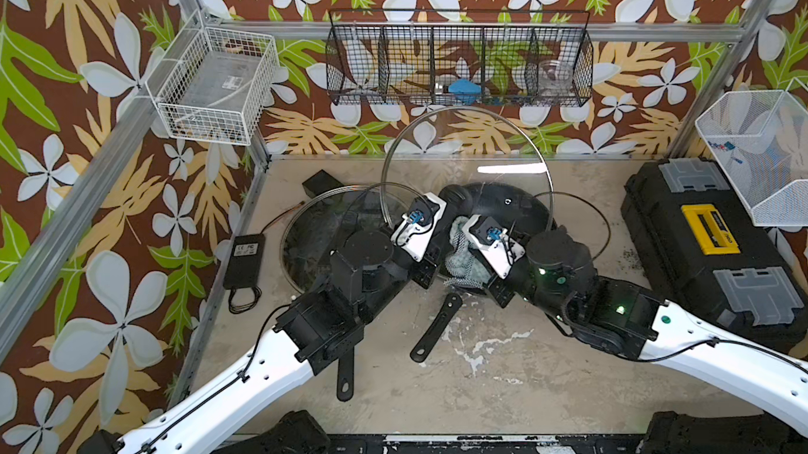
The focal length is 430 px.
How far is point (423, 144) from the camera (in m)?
1.251
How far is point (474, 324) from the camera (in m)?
0.923
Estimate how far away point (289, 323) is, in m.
0.503
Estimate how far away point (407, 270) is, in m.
0.592
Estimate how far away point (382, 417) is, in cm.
80.9
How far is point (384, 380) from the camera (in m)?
0.849
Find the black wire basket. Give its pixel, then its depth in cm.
(435, 58), 99.0 cm
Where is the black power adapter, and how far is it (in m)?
(244, 270), 0.998 m
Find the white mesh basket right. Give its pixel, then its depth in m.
(791, 161), 0.835 m
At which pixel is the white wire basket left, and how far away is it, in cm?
(216, 85), 87.4 cm
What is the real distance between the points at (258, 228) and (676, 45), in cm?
110.4
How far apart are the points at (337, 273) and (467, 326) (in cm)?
50.0
